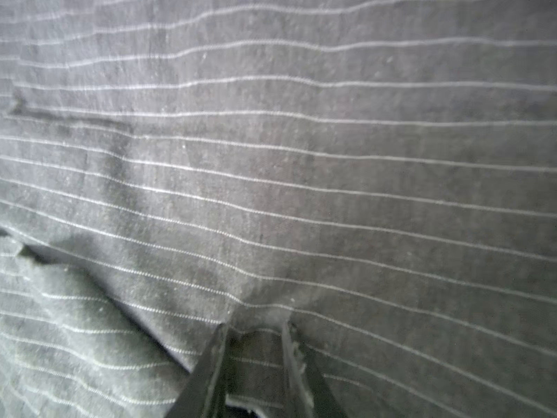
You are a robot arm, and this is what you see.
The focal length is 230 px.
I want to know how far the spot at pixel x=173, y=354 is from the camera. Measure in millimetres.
Maybe 101 mm.

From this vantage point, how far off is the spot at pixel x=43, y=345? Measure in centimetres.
It's 10.3 cm away.

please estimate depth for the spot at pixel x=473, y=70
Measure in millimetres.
Estimated at 77 mm.

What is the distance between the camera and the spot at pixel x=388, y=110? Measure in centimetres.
8.3 cm.

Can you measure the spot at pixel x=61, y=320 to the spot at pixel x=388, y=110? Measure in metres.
Somewhere around 0.154 m.

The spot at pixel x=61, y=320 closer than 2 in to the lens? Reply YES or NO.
NO

